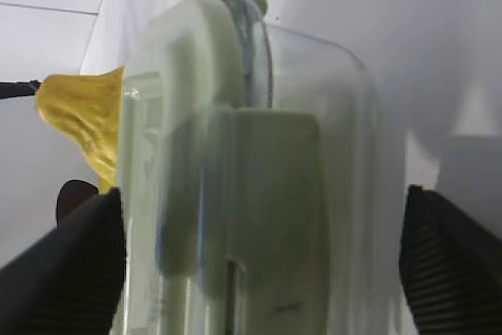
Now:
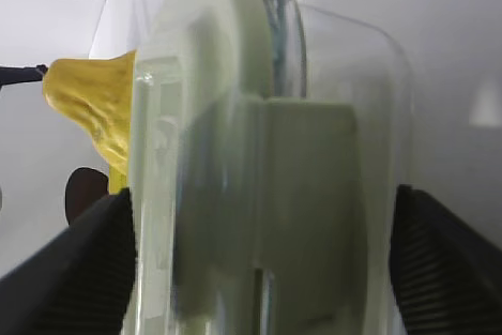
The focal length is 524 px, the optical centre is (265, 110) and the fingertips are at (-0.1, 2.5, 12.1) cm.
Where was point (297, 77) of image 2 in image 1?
[264, 90]
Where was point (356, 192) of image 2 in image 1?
[319, 191]
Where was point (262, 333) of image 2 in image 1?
[235, 320]
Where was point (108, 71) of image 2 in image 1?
[98, 86]
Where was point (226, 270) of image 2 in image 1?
[202, 263]
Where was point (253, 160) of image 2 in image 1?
[225, 163]
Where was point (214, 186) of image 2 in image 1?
[192, 189]
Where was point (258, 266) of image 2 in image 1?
[230, 258]
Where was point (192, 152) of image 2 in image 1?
[172, 159]
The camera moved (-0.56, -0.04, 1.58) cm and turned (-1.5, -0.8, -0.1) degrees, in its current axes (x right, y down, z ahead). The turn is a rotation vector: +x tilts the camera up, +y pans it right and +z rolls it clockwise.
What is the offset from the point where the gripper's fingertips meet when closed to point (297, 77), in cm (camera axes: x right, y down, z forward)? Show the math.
In image 1: (264, 90)
Lens distortion: small
With the camera's turn undone = (264, 90) rotated by (1.5, 0.8, 0.1) degrees = (271, 76)
Parallax in x = 271 - 297 = -26 px
Pixels from centre = 271 - 265 = 6 px
Depth = (focal length * move right - pixels from centre * move ahead) / parallax = (524 * (-0.56) - 6 * 1.58) / (-26) = (-293.44 - 9.48) / (-26) = -302.92 / (-26) = 11.7 cm
Right of the camera = (x - centre x) * depth / focal length = (297 - 265) * 11.7 / 524 = 0.7 cm
Down from the camera = (y - centre y) * depth / focal length = (77 - 110) * 11.7 / 524 = -0.7 cm
Offset = (right, down, depth) - fingertips = (0.7, -0.7, 11.7) - (-0.1, 2.5, 12.1) = (0.8, -3.2, -0.4) cm
Is that point where the fingertips would close? no
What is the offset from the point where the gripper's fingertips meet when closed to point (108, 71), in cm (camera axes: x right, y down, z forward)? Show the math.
In image 1: (98, 86)
Lens distortion: small
With the camera's turn undone = (98, 86) rotated by (1.5, 0.8, 0.1) degrees = (106, 72)
Parallax in x = 106 - 108 = -2 px, too small to triangulate
Depth by eye ~ 27.1 cm
Right of the camera = (x - centre x) * depth / focal length = (108 - 265) * 27.1 / 524 = -8.1 cm
Down from the camera = (y - centre y) * depth / focal length = (71 - 110) * 27.1 / 524 = -2.0 cm
Offset = (right, down, depth) - fingertips = (-8.1, -2.0, 27.1) - (-0.1, 2.5, 12.1) = (-8.0, -4.5, 15.0) cm
Is that point where the fingertips would close? no
